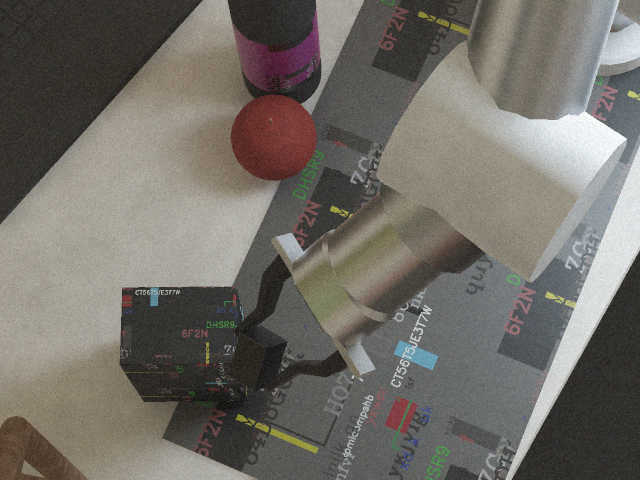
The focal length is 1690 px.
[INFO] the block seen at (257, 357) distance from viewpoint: 1.21 m.
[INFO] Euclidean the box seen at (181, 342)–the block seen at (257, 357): 0.20 m.
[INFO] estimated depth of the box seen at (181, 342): 1.39 m.
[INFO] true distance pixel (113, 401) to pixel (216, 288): 0.20 m.
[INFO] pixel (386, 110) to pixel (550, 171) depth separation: 0.58 m.
